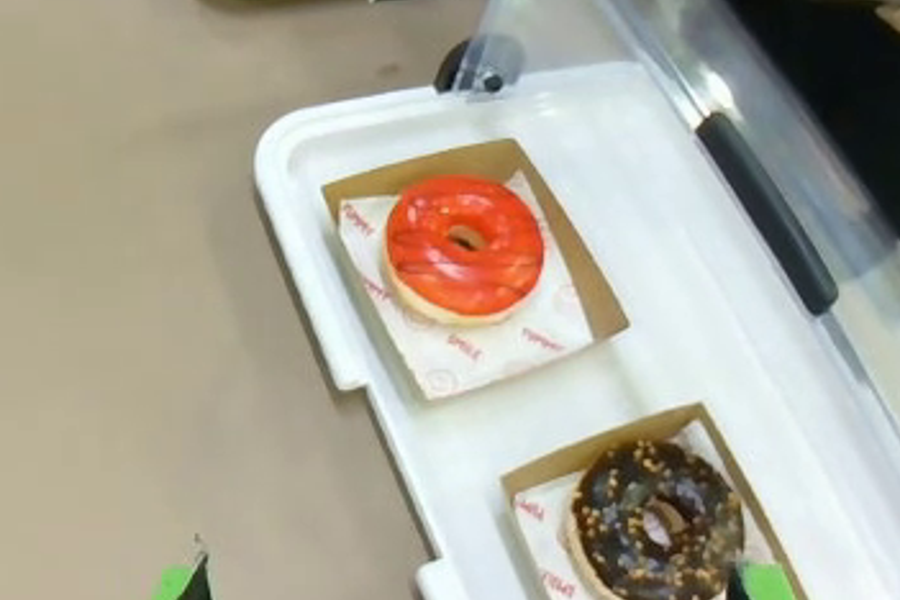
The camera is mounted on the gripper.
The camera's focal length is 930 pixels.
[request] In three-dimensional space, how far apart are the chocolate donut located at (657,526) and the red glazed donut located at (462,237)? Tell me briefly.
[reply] Somewhere around 18.8 cm.
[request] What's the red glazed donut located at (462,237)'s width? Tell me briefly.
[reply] roughly 8.7 cm
